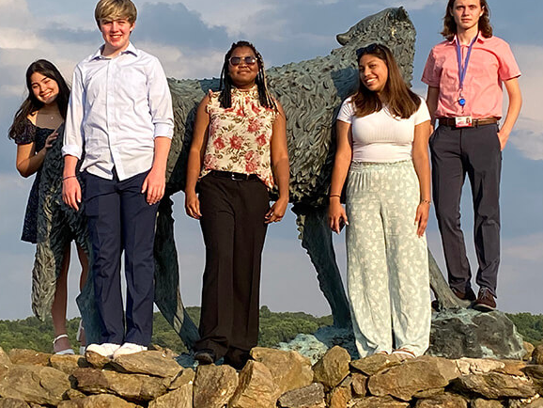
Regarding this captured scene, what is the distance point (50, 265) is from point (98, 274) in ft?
3.81

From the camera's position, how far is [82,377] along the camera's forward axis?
17.4 ft

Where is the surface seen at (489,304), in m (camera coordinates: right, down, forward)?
(1.57, 0.72, 6.30)

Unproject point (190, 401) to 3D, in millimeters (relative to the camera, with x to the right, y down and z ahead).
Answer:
(-482, 1171, 5189)

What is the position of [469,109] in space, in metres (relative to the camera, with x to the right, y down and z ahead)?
(1.40, -0.67, 6.18)

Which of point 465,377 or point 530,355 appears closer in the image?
point 465,377

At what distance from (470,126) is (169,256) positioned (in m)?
2.45

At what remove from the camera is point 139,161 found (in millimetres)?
5278

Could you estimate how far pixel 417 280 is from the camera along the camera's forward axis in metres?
5.52

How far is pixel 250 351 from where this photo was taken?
5398mm

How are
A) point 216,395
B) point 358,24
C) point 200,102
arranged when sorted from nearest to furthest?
1. point 216,395
2. point 200,102
3. point 358,24

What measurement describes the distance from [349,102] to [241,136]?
30.1 inches

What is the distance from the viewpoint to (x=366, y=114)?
18.1 feet

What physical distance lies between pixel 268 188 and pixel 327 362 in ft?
3.73

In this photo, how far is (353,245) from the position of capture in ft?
18.2

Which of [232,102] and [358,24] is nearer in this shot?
[232,102]

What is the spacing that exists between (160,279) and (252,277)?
1465 mm

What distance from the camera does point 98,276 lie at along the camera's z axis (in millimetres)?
5384

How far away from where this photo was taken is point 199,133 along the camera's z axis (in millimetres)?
5465

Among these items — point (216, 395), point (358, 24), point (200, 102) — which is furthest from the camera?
point (358, 24)

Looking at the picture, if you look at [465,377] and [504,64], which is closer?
[465,377]

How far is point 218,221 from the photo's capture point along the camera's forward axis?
17.7 ft

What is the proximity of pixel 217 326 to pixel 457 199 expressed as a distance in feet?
6.89
